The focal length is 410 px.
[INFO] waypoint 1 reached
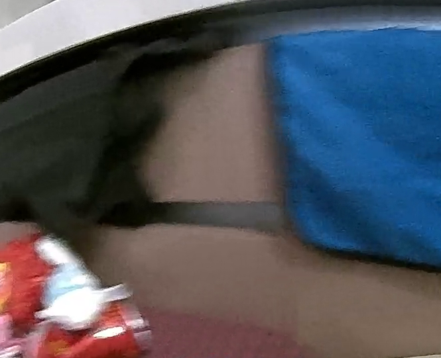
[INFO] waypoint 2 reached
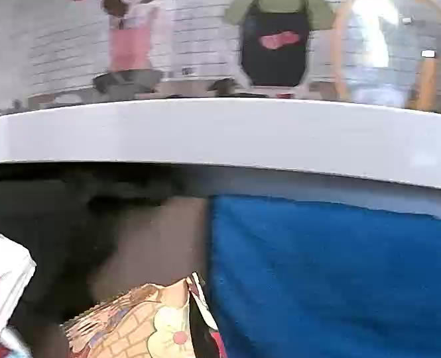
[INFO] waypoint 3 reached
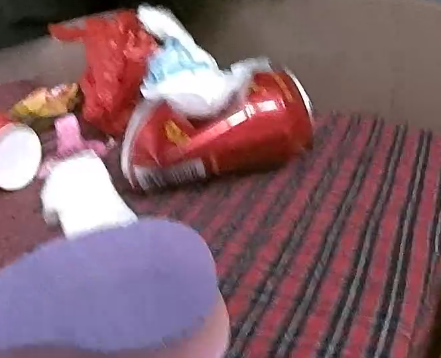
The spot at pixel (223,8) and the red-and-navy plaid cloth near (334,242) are 21.6cm apart.
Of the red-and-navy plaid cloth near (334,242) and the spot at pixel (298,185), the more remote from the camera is the spot at pixel (298,185).
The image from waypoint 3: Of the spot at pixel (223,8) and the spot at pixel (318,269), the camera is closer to the spot at pixel (318,269).
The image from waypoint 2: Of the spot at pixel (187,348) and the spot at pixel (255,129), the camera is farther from the spot at pixel (255,129).
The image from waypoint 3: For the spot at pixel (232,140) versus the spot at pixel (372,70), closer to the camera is the spot at pixel (232,140).
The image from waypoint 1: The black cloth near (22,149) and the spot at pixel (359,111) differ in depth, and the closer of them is the spot at pixel (359,111).
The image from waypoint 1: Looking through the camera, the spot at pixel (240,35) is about 30.9cm away.
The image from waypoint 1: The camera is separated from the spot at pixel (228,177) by 34.2cm.
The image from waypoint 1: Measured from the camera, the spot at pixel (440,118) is 24.3cm away.
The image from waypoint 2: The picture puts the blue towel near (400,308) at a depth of 28.1cm.
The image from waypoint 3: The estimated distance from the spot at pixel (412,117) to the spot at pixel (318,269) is 15.6cm.
